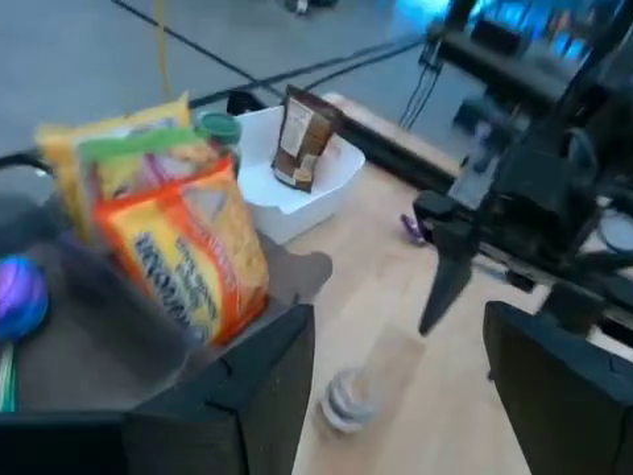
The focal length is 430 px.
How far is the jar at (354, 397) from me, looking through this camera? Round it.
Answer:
30 cm
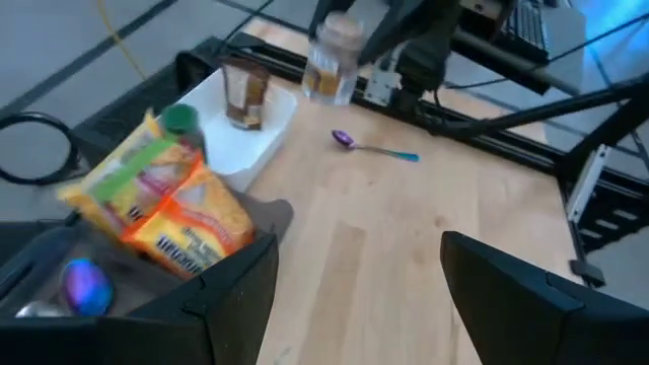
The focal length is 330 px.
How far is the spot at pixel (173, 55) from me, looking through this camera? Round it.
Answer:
196 cm
